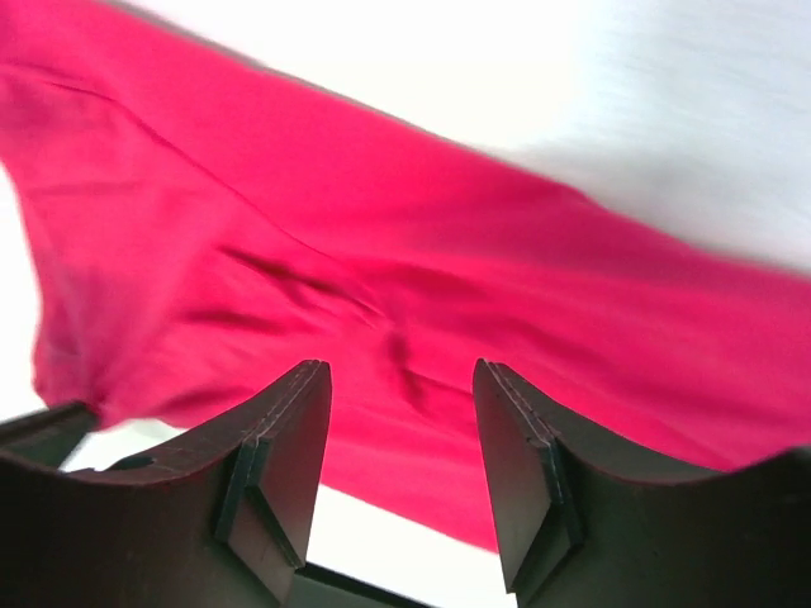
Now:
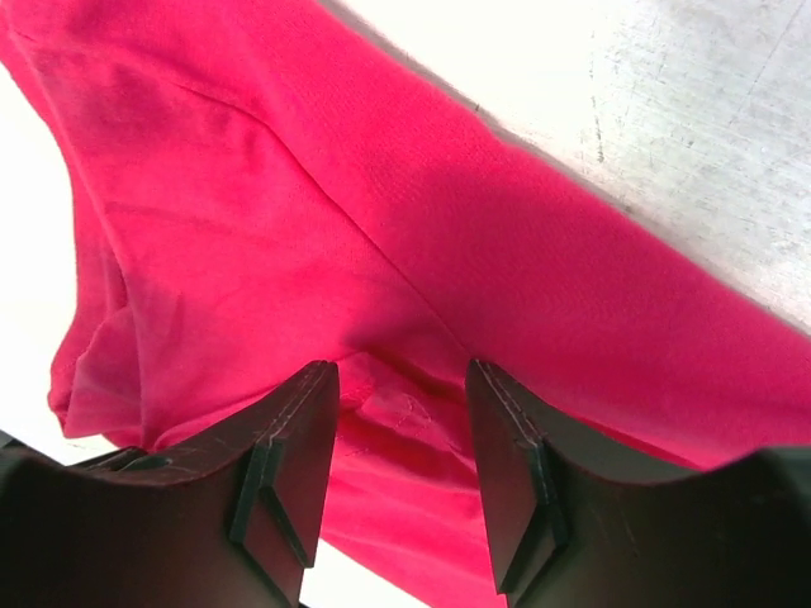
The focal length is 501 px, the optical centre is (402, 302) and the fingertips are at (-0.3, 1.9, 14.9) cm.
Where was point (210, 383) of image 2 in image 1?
[129, 332]
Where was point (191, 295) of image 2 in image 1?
[98, 258]
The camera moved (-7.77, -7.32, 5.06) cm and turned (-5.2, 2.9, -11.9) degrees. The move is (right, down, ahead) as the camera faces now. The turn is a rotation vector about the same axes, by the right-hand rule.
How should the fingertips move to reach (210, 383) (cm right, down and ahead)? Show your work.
Match in image 1: (129, 332)
Lens distortion: small
Without the rotation = (129, 332) rotated by (5.2, -2.9, 11.9) degrees = (99, 225)
Disparity in y = 225 - 383 = -158 px
Pixels from centre = 225 - 302 = -77 px
Depth = (focal length * move down - pixels from centre * move ahead) / disparity = (501 * (-7.32) - (-77) * 5.06) / (-158) = (-3667.32 - (-389.62)) / (-158) = -3277.7 / (-158) = 20.7 cm
Right of the camera = (x - centre x) * depth / focal length = (210 - 402) * 20.7 / 501 = -7.9 cm
Down from the camera = (y - centre y) * depth / focal length = (383 - 302) * 20.7 / 501 = 3.3 cm
From the fingertips = (right, down, depth) - fingertips = (-7.9, 3.3, 20.7) - (-0.3, 1.9, 14.9) = (-7.6, 1.4, 5.8) cm
Between the fingers? no
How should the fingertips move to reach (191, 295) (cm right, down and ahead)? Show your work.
Match in image 1: (98, 258)
Lens distortion: small
Without the rotation = (98, 258) rotated by (5.2, -2.9, 11.9) degrees = (78, 142)
Disparity in y = 142 - 295 = -153 px
Pixels from centre = 142 - 302 = -160 px
Depth = (focal length * move down - pixels from centre * move ahead) / disparity = (501 * (-7.32) - (-160) * 5.06) / (-153) = (-3667.32 - (-809.6)) / (-153) = -2857.72 / (-153) = 18.7 cm
Right of the camera = (x - centre x) * depth / focal length = (191 - 402) * 18.7 / 501 = -7.9 cm
Down from the camera = (y - centre y) * depth / focal length = (295 - 302) * 18.7 / 501 = -0.3 cm
From the fingertips = (right, down, depth) - fingertips = (-7.9, -0.3, 18.7) - (-0.3, 1.9, 14.9) = (-7.6, -2.2, 3.8) cm
Between the fingers? no
